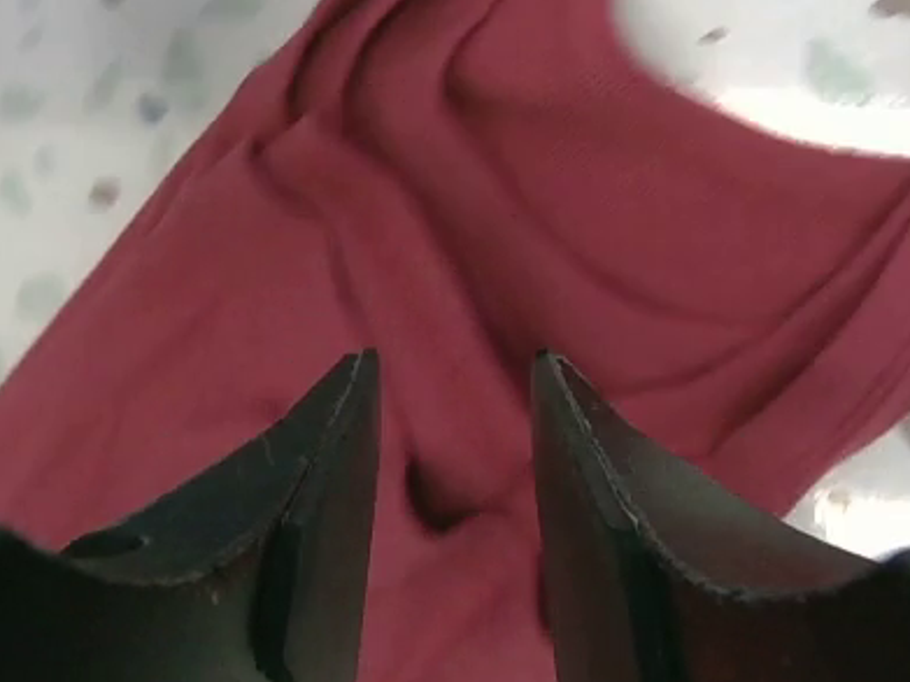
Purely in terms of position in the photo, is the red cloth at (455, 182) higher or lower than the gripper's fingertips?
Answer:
Higher.
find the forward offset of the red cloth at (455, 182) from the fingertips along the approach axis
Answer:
96 mm.
